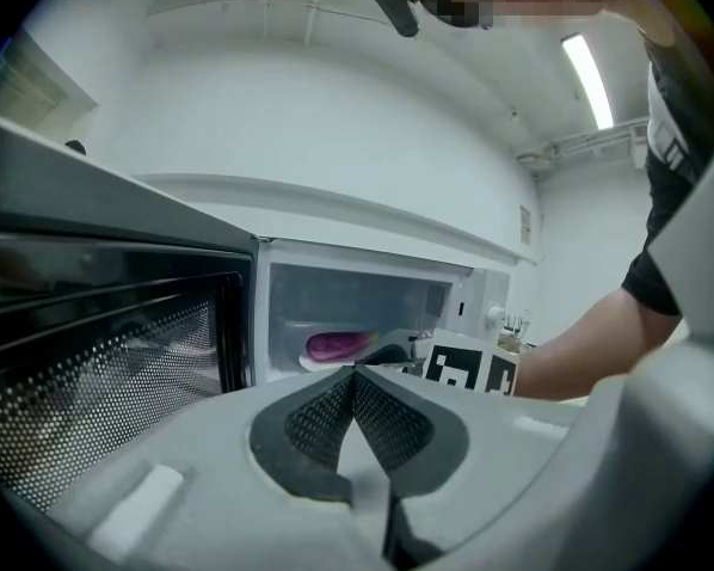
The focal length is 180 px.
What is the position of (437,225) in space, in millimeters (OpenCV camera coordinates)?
(742, -551, 1529)

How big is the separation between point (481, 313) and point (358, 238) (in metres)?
1.190

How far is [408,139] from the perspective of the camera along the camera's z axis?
4.115 ft

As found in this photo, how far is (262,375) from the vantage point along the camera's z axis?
0.721 ft

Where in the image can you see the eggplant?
[336, 345]

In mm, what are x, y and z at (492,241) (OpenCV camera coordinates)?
(1539, -483, 1739)

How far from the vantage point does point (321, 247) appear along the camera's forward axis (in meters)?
0.218

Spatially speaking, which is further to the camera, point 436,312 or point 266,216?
point 266,216

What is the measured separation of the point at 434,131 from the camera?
4.354 feet

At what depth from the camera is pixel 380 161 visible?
1.203 m

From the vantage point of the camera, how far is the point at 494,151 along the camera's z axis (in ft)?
5.444

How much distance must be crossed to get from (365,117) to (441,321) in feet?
5.310

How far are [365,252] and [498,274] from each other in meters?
0.242

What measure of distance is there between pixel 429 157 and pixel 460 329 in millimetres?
1673

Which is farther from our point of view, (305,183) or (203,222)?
(305,183)

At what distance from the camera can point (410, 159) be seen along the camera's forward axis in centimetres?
128.1

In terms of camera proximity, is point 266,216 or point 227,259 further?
point 266,216

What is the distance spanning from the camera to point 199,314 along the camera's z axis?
0.353ft
